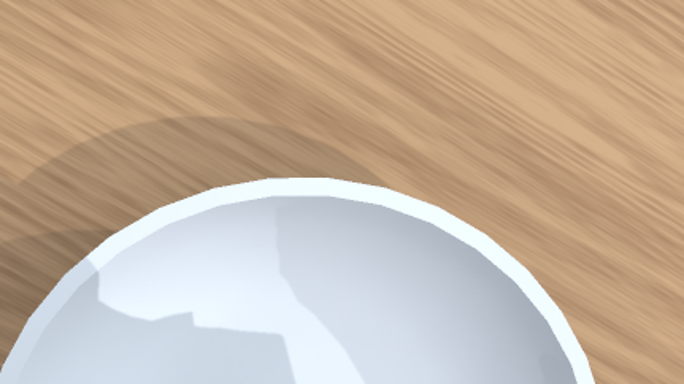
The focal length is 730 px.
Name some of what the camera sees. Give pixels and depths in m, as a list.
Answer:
- bowl (294, 356): 0.147 m

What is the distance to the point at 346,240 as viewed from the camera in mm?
137

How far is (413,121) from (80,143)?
66mm

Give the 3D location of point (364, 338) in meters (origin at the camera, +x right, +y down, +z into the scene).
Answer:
(0.004, 0.030, 0.147)

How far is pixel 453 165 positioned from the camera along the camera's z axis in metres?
0.149

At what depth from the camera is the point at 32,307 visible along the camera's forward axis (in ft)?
0.486

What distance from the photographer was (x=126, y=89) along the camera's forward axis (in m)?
0.145

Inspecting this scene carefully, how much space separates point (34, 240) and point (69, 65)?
35 mm

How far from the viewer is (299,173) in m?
0.148

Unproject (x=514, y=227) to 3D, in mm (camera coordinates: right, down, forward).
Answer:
(36, 7, 150)

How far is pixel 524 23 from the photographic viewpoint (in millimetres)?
146

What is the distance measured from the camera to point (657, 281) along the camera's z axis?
153 mm

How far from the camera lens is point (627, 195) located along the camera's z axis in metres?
0.151
